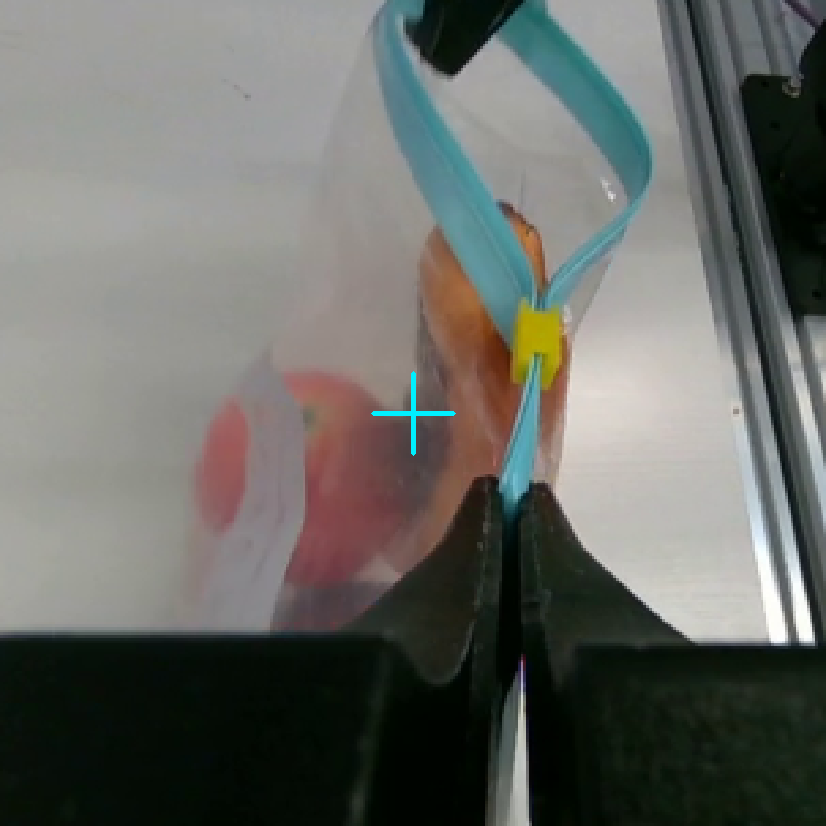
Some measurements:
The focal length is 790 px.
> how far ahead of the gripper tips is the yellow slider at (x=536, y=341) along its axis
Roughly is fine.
20 millimetres
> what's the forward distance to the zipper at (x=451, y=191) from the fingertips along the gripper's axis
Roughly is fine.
52 millimetres
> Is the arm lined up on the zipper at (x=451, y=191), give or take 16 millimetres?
no
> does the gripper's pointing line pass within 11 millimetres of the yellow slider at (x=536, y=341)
no
